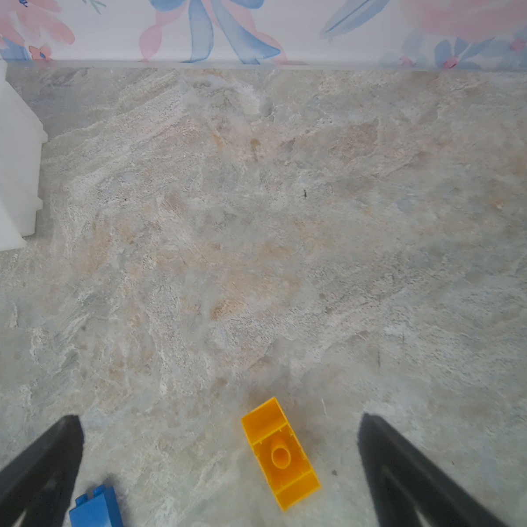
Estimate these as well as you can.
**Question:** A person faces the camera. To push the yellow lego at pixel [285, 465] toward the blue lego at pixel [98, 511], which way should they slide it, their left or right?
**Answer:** Right

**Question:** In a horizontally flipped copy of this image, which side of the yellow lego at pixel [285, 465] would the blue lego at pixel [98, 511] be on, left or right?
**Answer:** Right

